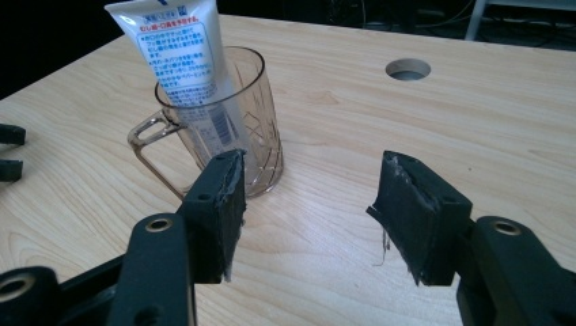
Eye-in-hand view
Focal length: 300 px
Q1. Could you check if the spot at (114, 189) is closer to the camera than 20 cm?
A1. No

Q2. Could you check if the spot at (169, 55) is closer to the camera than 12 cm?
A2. No

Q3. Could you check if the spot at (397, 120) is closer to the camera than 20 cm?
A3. No

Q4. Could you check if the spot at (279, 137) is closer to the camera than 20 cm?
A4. No

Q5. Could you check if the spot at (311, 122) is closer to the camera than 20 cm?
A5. No

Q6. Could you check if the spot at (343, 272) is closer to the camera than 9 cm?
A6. No

